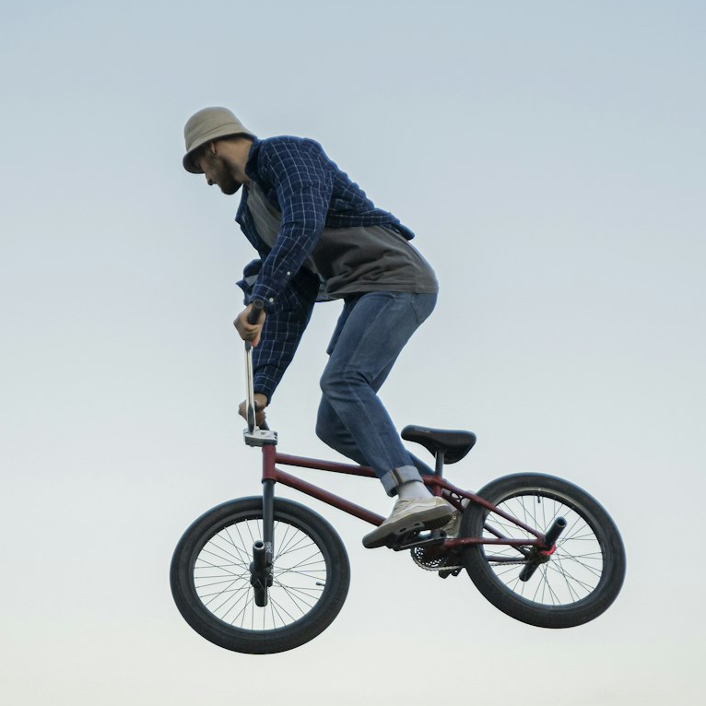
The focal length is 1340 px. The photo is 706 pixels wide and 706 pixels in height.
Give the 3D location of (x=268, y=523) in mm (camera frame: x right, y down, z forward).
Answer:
(-399, 804, 6345)

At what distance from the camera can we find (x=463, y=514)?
21.4ft

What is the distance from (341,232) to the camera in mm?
6517

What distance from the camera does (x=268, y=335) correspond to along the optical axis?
693 centimetres

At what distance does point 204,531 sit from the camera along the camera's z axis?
20.7 feet

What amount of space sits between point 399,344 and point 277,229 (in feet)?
2.70

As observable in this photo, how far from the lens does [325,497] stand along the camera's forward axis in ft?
21.1

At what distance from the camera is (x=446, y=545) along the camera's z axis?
21.0ft

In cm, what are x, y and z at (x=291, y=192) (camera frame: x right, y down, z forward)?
(-28, -74, 622)

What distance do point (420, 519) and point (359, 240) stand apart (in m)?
1.40

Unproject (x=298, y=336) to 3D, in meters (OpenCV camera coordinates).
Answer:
(-0.28, -0.08, 6.98)

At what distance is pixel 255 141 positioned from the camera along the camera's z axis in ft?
21.2

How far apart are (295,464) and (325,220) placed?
46.3 inches

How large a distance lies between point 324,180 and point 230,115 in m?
0.58

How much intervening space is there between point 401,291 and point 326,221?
1.67ft

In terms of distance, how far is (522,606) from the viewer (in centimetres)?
635

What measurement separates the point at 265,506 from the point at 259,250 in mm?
1358

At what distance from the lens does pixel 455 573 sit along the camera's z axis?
6.54 meters
